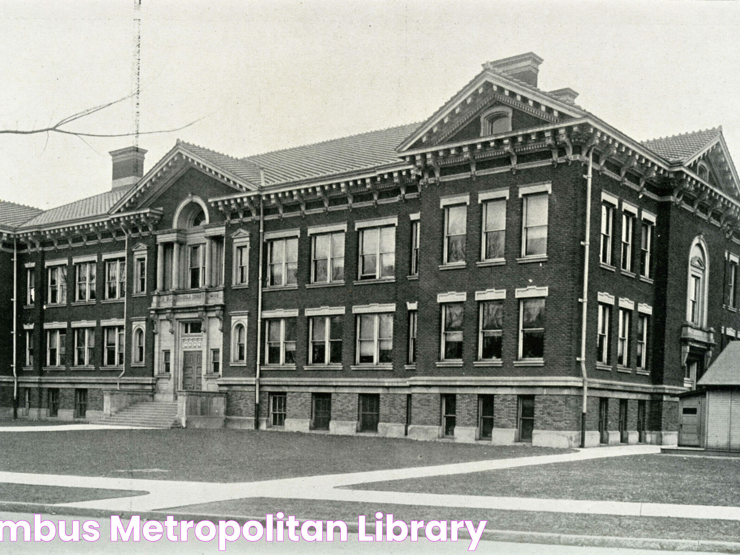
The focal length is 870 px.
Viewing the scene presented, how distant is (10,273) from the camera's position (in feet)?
154

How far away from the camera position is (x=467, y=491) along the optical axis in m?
14.5

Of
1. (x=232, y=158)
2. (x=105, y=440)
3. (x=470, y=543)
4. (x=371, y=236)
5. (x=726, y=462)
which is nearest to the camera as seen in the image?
(x=470, y=543)

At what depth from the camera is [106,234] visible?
4323 cm

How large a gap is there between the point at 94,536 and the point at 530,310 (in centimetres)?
2013

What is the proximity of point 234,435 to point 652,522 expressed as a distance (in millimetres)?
20976

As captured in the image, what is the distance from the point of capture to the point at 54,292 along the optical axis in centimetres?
4600

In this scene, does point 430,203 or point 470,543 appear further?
point 430,203

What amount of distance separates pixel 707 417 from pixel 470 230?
9.52m

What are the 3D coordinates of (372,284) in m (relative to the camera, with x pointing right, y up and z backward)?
(0.11, -0.28, -33.48)

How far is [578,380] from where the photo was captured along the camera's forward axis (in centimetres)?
2689

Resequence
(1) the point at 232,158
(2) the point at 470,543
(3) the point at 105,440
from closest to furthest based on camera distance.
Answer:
1. (2) the point at 470,543
2. (3) the point at 105,440
3. (1) the point at 232,158

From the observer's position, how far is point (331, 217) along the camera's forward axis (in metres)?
34.7

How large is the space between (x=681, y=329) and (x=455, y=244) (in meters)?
9.79

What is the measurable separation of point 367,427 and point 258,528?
891 inches

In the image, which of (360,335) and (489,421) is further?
(360,335)

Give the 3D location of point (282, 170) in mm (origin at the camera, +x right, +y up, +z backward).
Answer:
(-3833, 4685, -37959)

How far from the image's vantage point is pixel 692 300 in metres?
34.3

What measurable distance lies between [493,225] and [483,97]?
424 cm

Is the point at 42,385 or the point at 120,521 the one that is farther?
the point at 42,385

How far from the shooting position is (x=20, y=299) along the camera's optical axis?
47016 millimetres

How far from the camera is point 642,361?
1252 inches

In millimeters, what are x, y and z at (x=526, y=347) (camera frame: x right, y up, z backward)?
(5052, -2241, -28144)
